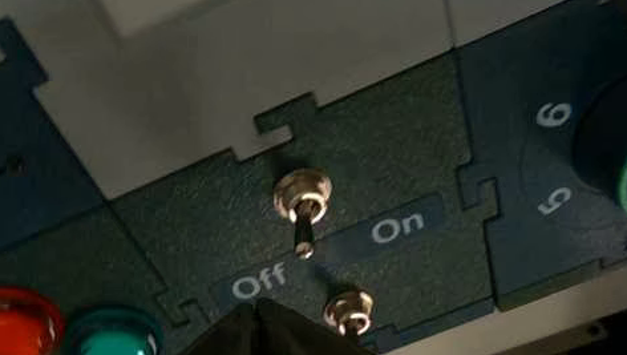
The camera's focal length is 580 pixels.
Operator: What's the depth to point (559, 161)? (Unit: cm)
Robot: 18.6
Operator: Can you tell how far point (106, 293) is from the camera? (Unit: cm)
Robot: 16.8
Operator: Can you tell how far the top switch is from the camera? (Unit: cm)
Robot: 16.2
